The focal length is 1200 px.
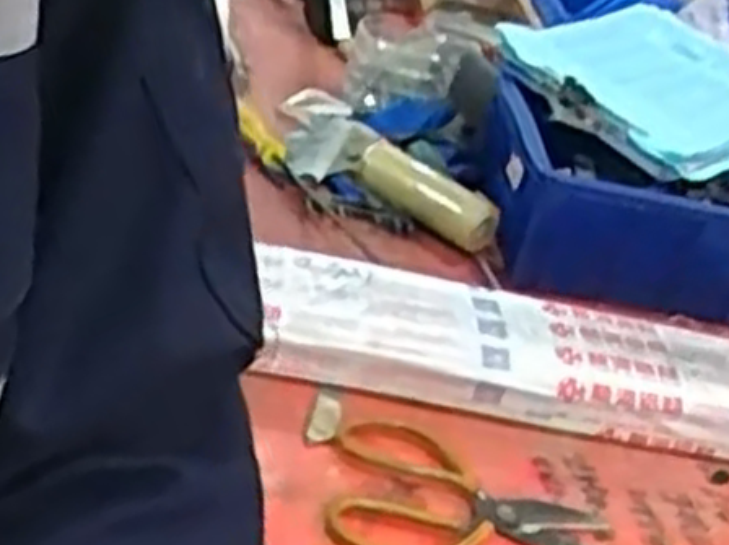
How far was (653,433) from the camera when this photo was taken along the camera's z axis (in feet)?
2.629

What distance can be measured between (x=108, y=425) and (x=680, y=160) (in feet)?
2.419

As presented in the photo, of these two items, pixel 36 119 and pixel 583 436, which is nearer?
pixel 36 119

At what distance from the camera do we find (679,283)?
106.1 cm

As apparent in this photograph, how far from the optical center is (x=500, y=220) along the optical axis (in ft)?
3.241

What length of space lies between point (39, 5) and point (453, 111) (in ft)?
2.921

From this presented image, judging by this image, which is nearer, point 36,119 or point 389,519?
point 36,119

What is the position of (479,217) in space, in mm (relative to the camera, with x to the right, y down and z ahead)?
(91, -44, 957)

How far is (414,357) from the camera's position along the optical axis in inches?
30.84

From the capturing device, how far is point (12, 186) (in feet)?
0.865

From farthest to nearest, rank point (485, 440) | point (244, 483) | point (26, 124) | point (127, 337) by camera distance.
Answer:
point (485, 440) → point (244, 483) → point (127, 337) → point (26, 124)

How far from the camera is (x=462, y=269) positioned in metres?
0.958

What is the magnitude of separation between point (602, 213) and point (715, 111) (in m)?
0.241

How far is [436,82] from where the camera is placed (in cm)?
112.1

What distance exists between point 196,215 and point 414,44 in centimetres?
83.4

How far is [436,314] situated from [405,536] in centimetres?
17.9

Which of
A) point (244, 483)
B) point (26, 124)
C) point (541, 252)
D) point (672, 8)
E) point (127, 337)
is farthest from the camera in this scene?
point (672, 8)

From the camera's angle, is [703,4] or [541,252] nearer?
[541,252]

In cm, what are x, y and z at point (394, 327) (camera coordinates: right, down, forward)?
(2.0, 3.7, 79.8)

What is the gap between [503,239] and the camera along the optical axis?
38.67 inches

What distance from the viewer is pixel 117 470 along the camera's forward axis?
0.321 m

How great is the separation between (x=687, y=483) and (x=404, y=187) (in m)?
0.340

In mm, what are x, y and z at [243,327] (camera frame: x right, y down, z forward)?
(-35, 16, 349)
